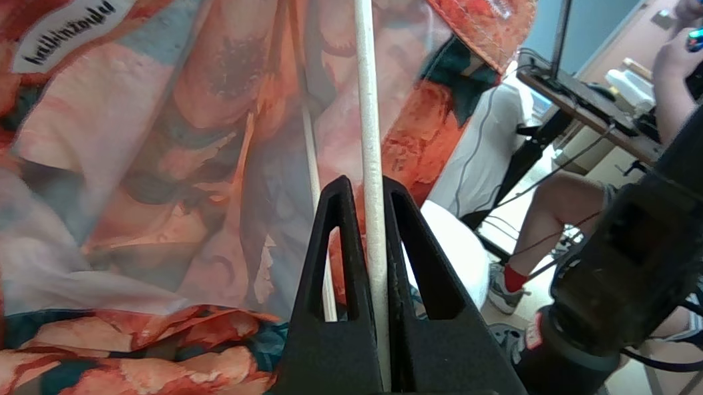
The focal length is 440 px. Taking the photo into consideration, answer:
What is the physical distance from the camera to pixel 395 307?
0.286ft

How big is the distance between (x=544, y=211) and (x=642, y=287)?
1.11m

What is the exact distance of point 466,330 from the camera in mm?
79

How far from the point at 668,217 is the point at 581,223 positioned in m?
1.06

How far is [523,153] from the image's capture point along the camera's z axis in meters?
1.27

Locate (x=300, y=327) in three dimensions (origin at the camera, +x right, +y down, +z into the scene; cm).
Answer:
(-1.0, 2.5, 8.3)

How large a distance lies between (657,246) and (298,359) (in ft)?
1.14

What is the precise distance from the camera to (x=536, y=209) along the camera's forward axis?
1.40 meters

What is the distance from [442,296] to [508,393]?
2.4 cm

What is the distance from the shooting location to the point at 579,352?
0.40 meters

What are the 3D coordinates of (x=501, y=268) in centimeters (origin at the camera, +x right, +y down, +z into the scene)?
(54.4, 26.0, 159.5)

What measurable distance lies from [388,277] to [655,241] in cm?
32.4

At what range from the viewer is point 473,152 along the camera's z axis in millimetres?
1244

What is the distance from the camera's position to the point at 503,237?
1.60 m

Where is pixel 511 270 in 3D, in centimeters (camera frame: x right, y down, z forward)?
(54.9, 25.3, 150.9)

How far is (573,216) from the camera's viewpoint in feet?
4.27

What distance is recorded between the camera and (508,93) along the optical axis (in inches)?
51.76

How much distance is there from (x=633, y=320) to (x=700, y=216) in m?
0.10
